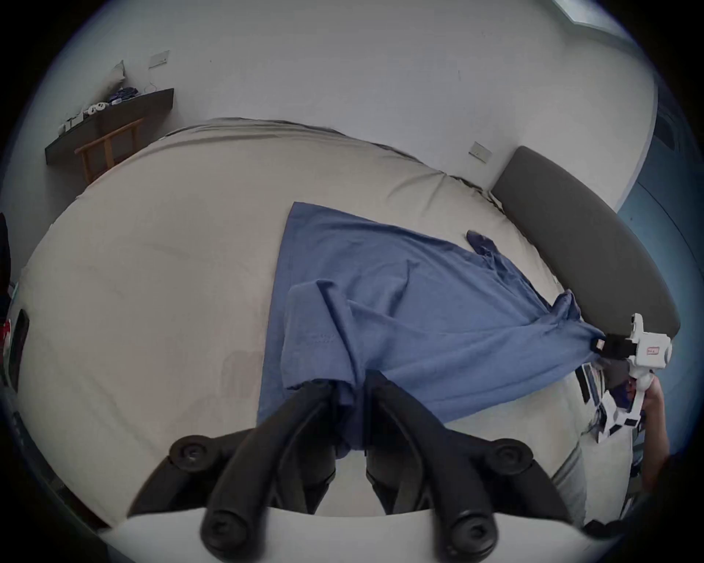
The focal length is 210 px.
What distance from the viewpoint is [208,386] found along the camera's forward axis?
6.12 inches

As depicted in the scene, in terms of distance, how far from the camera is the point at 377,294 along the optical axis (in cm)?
27.0

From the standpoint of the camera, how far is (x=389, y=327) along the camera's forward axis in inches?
9.38

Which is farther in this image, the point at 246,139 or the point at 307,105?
the point at 307,105

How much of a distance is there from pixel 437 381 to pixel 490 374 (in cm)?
9.6

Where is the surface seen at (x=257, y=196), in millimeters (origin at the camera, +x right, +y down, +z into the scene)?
(-190, -173, 368)

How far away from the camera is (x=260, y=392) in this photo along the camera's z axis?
170mm

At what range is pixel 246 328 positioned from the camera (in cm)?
20.7

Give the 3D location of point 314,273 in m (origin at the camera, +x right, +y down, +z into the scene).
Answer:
(-0.050, -0.012, 0.270)

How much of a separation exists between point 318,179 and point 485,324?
491mm

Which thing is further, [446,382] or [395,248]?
[395,248]

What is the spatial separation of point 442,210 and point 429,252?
0.330 metres

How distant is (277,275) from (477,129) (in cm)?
147.1

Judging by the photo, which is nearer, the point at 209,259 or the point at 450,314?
the point at 209,259

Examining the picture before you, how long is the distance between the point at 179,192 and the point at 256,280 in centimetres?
31.2

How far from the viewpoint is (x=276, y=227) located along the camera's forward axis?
12.73 inches

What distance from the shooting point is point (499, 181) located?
1.156 meters

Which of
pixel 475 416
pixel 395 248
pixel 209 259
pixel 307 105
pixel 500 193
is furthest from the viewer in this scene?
pixel 500 193

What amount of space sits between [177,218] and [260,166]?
27.8 centimetres

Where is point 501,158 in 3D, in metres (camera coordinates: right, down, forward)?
(1.054, -0.877, 1.059)

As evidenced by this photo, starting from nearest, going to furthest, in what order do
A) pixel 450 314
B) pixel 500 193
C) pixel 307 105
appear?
pixel 450 314, pixel 307 105, pixel 500 193

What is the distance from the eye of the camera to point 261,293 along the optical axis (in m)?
0.241

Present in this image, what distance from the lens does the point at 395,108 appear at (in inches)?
34.66
